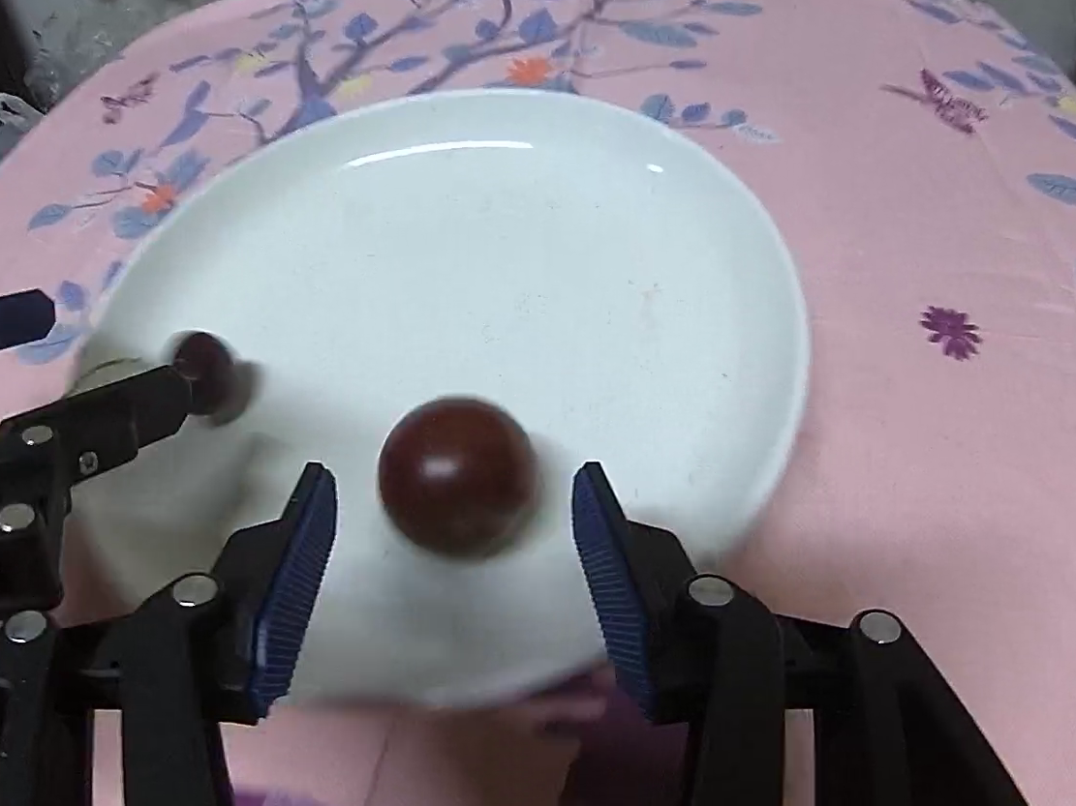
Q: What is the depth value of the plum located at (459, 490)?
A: Roughly 13.7cm.
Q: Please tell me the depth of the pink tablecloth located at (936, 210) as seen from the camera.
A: The pink tablecloth located at (936, 210) sits about 20.3cm away.
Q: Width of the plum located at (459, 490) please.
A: About 4.1cm, judging by the image.
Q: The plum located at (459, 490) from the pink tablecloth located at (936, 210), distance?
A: Just about 24.5cm.
